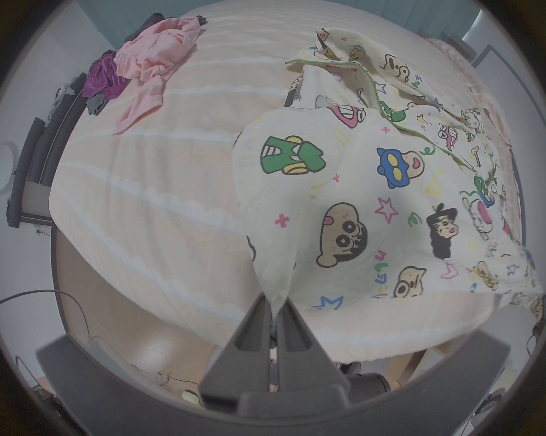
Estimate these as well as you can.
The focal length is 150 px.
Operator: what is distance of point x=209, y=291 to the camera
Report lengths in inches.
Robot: 4.2 in
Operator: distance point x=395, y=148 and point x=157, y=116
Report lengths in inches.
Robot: 10.8 in
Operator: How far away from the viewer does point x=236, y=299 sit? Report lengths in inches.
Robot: 4.2 in
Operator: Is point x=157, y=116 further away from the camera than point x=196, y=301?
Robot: Yep
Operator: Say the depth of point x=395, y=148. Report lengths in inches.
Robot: 4.1 in
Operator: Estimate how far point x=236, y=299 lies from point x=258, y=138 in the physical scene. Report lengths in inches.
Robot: 5.1 in
